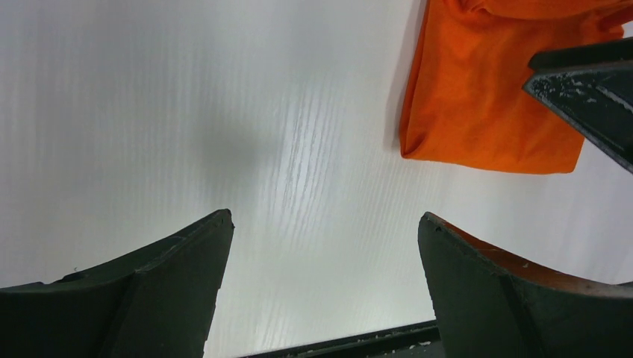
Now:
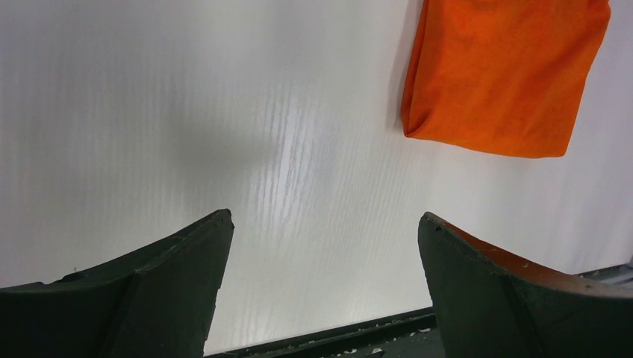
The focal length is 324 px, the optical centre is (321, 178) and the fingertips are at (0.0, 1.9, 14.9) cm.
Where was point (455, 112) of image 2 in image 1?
[453, 134]
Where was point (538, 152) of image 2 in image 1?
[546, 168]
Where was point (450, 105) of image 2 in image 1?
[447, 127]
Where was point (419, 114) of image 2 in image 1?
[415, 136]
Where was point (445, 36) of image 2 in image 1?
[441, 61]
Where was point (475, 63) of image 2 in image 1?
[473, 84]
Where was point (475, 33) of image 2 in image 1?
[473, 56]
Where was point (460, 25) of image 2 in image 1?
[458, 49]
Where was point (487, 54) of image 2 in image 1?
[487, 74]
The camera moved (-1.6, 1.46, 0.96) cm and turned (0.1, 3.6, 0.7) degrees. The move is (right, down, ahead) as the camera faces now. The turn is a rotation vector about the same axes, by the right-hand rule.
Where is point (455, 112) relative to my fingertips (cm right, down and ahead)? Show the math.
Same point in image 1: (453, 134)
Lens distortion: small
Without the rotation = (453, 134) rotated by (-0.1, -3.6, -0.7) degrees = (429, 134)
Parallax in x = 429 − 455 = -26 px
Pixels from centre = 429 − 321 = 108 px
Depth = (focal length × move right − pixels from centre × move ahead) ÷ parallax = (324 × (-1.6) − 108 × 0.96) ÷ (-26) = (-518.4 − 103.68) ÷ (-26) = -622.08 ÷ (-26) = 23.9 cm
Right of the camera = (x − centre x) × depth ÷ focal length = (455 − 321) × 23.9 ÷ 324 = 9.9 cm
Down from the camera = (y − centre y) × depth ÷ focal length = (112 − 178) × 23.9 ÷ 324 = -4.9 cm
From the fingertips = (right, down, depth) − fingertips = (9.9, -4.9, 23.9) − (0.0, 1.9, 14.9) = (9.9, -6.8, 9.0) cm
Would the fingertips close on that exact spot? no
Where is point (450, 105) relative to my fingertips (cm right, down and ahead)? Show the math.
Same point in image 1: (447, 127)
Lens distortion: small
Without the rotation = (447, 127) rotated by (-0.1, -3.6, -0.7) degrees = (423, 127)
Parallax in x = 423 − 450 = -27 px
Pixels from centre = 423 − 321 = 102 px
Depth = (focal length × move right − pixels from centre × move ahead) ÷ parallax = (324 × (-1.6) − 102 × 0.96) ÷ (-27) = (-518.4 − 97.92) ÷ (-27) = -616.32 ÷ (-27) = 22.8 cm
Right of the camera = (x − centre x) × depth ÷ focal length = (450 − 321) × 22.8 ÷ 324 = 9.1 cm
Down from the camera = (y − centre y) × depth ÷ focal length = (105 − 178) × 22.8 ÷ 324 = -5.1 cm
From the fingertips = (right, down, depth) − fingertips = (9.1, -5.1, 22.8) − (0.0, 1.9, 14.9) = (9.1, -7.0, 7.9) cm
Would the fingertips close on that exact spot? no
